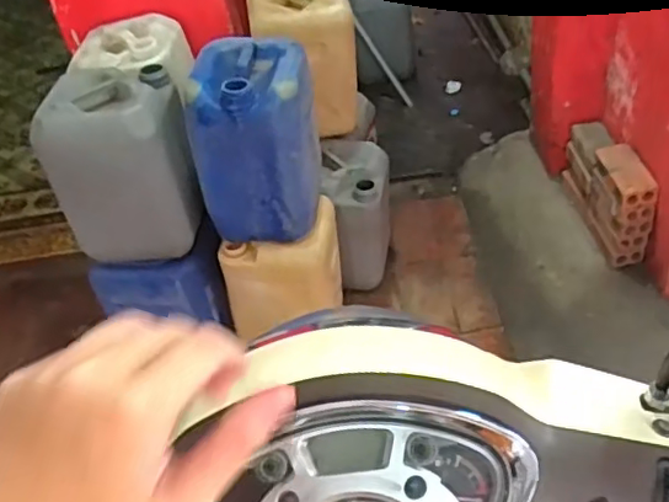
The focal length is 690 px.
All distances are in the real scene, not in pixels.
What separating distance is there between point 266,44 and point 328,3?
0.995 ft

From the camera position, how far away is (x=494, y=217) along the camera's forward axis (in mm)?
2213

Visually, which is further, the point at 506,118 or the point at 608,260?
the point at 506,118

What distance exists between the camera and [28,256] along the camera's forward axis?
2.241 meters

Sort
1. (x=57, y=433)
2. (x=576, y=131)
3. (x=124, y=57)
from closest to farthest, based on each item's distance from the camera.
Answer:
1. (x=57, y=433)
2. (x=124, y=57)
3. (x=576, y=131)

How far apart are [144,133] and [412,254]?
994mm

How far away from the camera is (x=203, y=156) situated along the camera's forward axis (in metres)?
1.428

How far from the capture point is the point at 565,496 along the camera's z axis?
1.219 feet

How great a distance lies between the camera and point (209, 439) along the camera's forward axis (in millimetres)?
280

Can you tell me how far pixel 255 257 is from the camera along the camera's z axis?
1.626 metres

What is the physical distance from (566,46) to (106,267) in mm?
1414

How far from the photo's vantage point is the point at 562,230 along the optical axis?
2.049m

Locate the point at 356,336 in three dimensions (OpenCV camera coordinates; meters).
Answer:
(0.014, 0.056, 0.446)

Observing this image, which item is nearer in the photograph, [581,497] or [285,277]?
[581,497]

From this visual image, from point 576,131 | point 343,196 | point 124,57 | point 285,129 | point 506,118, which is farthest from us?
point 506,118

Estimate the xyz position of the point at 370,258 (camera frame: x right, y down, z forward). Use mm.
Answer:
(101, 22, 1899)

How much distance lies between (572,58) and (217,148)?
1.166 metres

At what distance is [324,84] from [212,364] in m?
1.674

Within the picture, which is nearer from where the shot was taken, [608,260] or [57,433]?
[57,433]

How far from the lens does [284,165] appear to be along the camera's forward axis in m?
1.438

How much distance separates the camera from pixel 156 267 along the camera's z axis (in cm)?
159.8

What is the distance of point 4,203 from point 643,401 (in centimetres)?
259.1

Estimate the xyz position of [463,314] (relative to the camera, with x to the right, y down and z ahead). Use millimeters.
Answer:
(374, 184, 1978)
